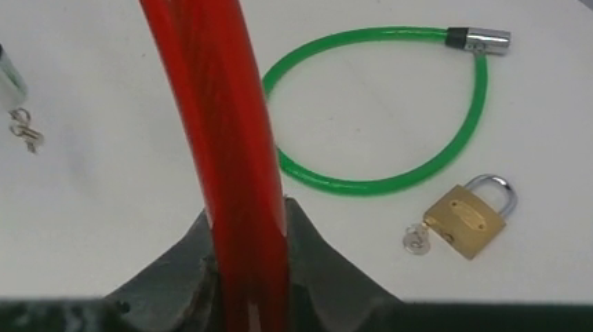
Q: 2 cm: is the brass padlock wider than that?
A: yes
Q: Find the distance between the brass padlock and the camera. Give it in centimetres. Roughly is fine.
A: 41
